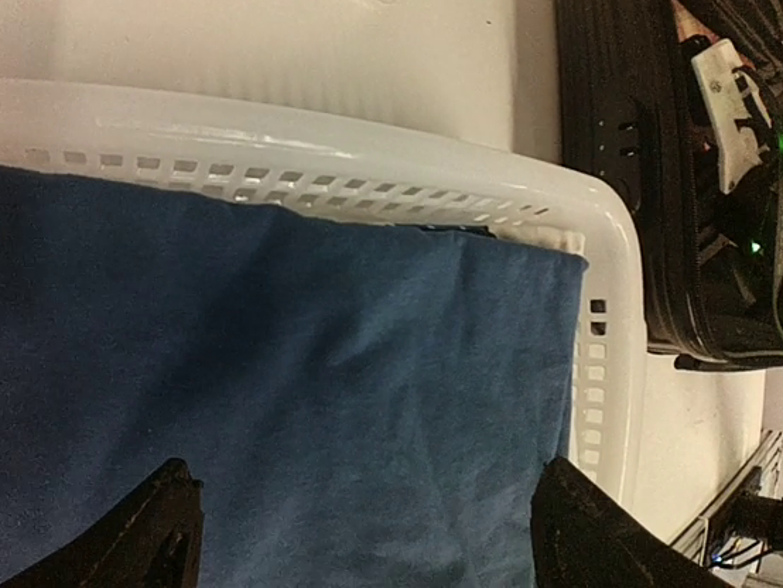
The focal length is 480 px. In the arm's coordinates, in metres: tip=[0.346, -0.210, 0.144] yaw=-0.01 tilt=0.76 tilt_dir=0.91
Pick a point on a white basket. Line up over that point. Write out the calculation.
White basket: pixel (320, 164)
Spot straight below the gripper: (284, 434)
Error right in the image ≈ 0.003 m
Error up in the image ≈ 0.079 m
Image right, in the arm's axes = (cos(yaw), sin(yaw)) = (cos(-0.01), sin(-0.01)) = (1.000, -0.010)
Image up, in the arm's axes = (-sin(yaw), cos(yaw)) = (0.010, 1.000)
Move = error right × image right + error up × image up = 0.003 × (1.000, -0.010) + 0.079 × (0.010, 1.000) = (0.004, 0.079) m
New position = tip + move = (0.346, -0.210) + (0.004, 0.079) = (0.350, -0.131) m
Length of the move = √(0.004² + 0.079²) = 0.079 m
Lined up already (within 0.02 m)? 0.079 ≥ 0.02, so no
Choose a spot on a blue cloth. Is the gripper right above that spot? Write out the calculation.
Blue cloth: pixel (358, 383)
Spot straight below the gripper: (284, 434)
Error right in the image ≈ 0.023 m
Error up in the image ≈ 0.015 m
Image right, in the arm's axes = (cos(yaw), sin(yaw)) = (cos(-0.01), sin(-0.01)) = (1.000, -0.010)
Image up, in the arm's axes = (-sin(yaw), cos(yaw)) = (0.010, 1.000)
Move = error right × image right + error up × image up = 0.023 × (1.000, -0.010) + 0.015 × (0.010, 1.000) = (0.023, 0.015) m
New position = tip + move = (0.346, -0.210) + (0.023, 0.015) = (0.369, -0.195) m
Length of the move = √(0.023² + 0.015²) = 0.027 m
Lined up (within 0.02 m)? 0.027 ≥ 0.02, so no
